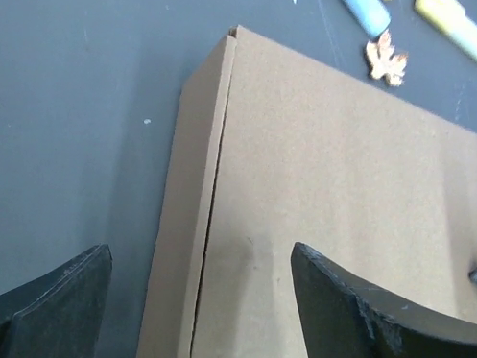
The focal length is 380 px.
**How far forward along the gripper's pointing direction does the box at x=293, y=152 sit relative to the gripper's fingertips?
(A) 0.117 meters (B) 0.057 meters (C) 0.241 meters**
(B) 0.057 meters

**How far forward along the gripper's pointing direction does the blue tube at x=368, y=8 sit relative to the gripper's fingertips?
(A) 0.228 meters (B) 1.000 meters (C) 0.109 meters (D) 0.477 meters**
(A) 0.228 meters

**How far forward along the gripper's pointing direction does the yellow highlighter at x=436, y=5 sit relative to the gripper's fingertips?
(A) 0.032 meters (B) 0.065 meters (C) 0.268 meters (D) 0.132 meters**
(C) 0.268 meters

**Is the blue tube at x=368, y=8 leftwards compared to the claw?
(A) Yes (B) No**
(B) No

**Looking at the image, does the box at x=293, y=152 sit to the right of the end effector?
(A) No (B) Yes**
(B) Yes

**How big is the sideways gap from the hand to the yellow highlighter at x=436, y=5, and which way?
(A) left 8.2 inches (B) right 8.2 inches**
(B) right 8.2 inches

